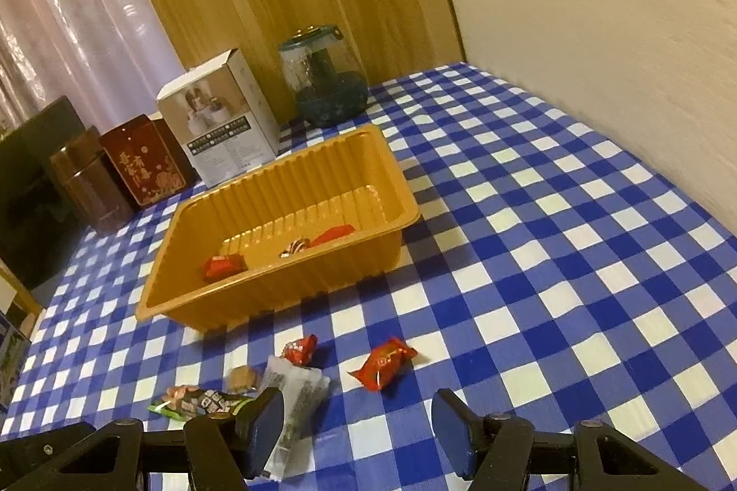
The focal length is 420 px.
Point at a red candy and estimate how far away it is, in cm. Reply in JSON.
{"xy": [222, 266], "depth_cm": 42.6}
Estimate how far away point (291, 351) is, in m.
0.32
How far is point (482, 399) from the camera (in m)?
0.26
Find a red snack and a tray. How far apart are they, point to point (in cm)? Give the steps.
Red snack: at (385, 357), depth ≈ 28.9 cm
Tray: at (347, 180), depth ≈ 48.4 cm
Offset in the image plane ≈ 18.2 cm
Depth offset = 48.4 − 28.9 = 19.5 cm
Straight-line distance = √(offset in the image plane² + depth offset²) = √(18.2² + 19.5²) = 26.7 cm
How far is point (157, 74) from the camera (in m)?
1.30
